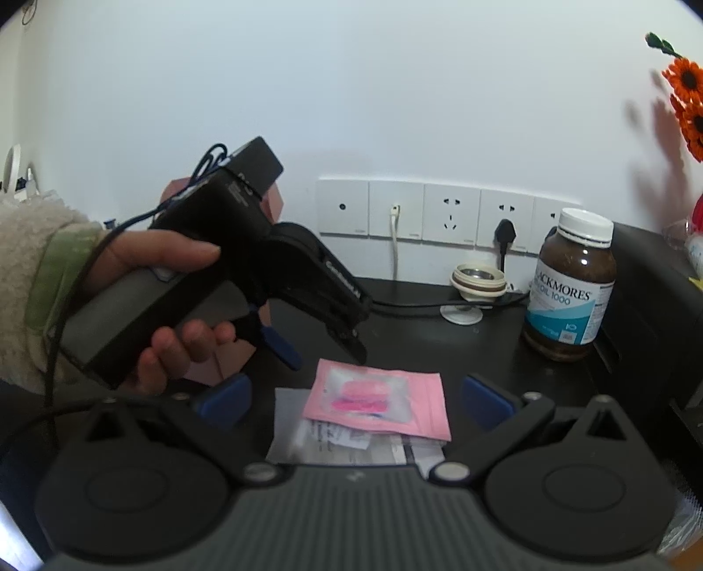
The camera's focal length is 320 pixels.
1. Along the viewing direction, how far away is the wall sockets seen at (448, 215)? Reply in plain English.
In this image, the depth of the wall sockets seen at (448, 215) is roughly 46.8 centimetres.
2. Need depth of the brown fish-oil bottle seen at (571, 285) from the camera. Reply in plain English.
The distance between the lens and the brown fish-oil bottle seen at (571, 285) is 28.1 centimetres.
3. Next, the distance between the pink packet seen at (422, 404) and point (392, 208). Reply in plain English.
The estimated distance from point (392, 208) to the pink packet seen at (422, 404) is 31.0 centimetres.
4. Camera-to-pink packet seen at (422, 404) range? Reply in plain English.
Along the camera's viewing axis, the pink packet seen at (422, 404) is 26.8 centimetres out.
